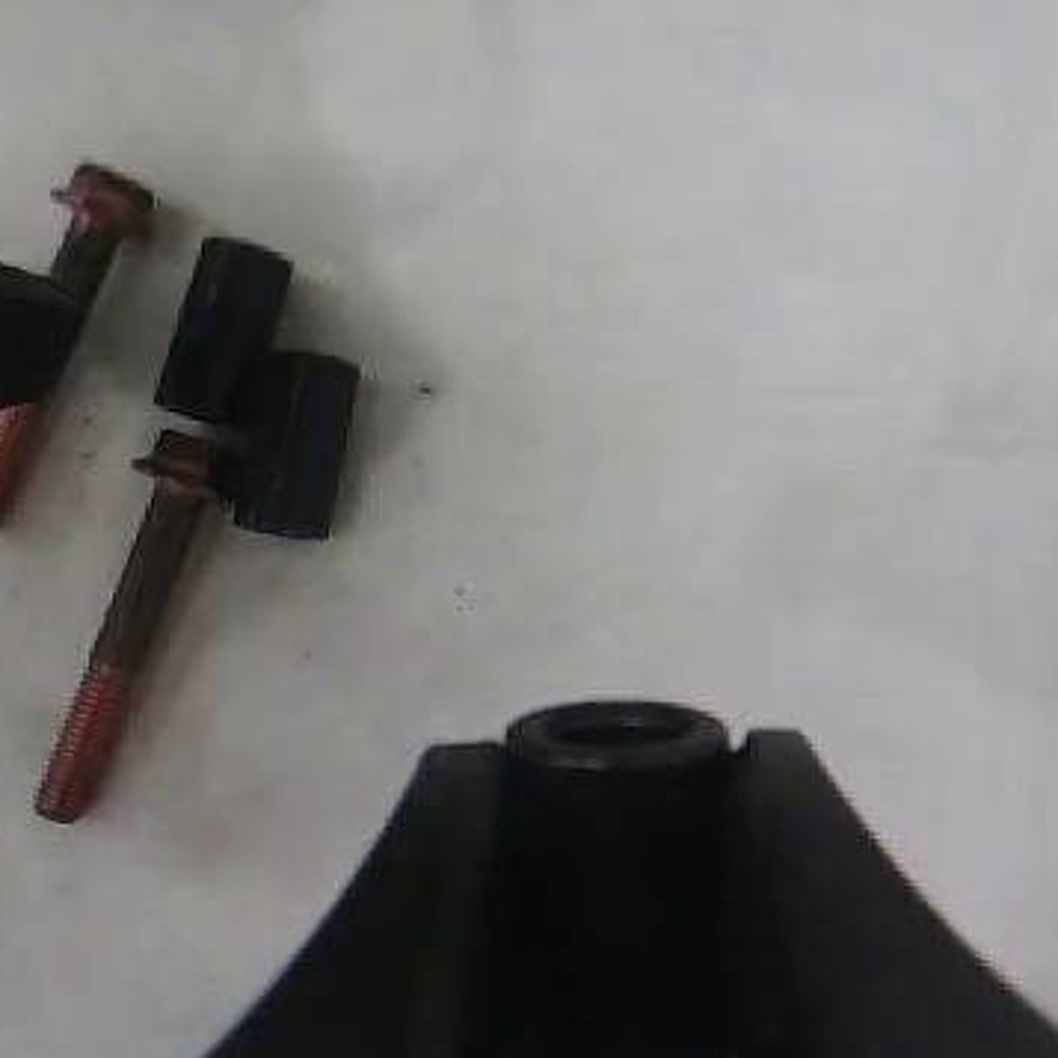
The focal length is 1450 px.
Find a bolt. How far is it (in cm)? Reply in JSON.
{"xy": [185, 460], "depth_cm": 27.1}
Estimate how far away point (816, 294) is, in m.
0.274
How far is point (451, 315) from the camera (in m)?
0.283
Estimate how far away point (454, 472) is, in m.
0.278
